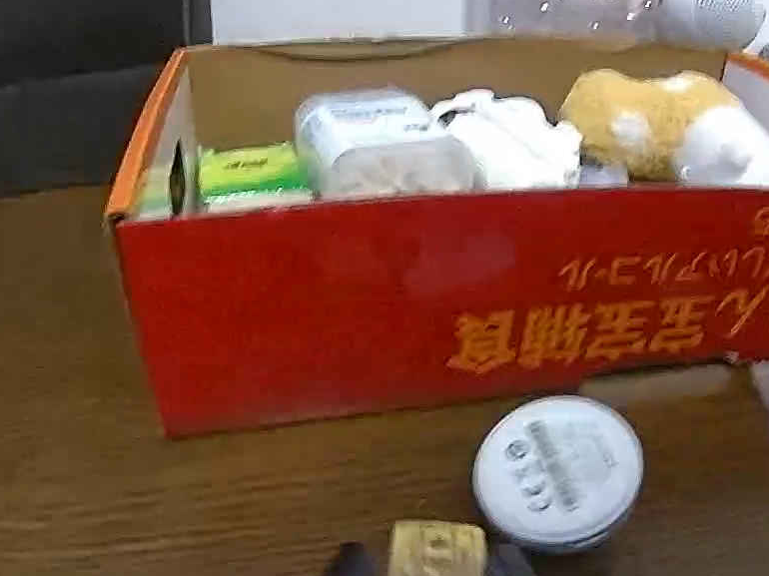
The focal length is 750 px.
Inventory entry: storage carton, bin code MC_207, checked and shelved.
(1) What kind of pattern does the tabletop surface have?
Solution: Brown wood grain
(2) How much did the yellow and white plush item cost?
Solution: The photo doesn't show its price, so I can't tell.
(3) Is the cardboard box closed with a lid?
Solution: No, it's open.
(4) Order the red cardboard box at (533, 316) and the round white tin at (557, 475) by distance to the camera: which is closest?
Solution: round white tin
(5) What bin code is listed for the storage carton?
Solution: The bin code listed for the storage carton is MC_207.
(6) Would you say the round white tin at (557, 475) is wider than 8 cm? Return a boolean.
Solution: false
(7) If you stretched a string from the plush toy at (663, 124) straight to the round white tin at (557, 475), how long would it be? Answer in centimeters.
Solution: 25.0
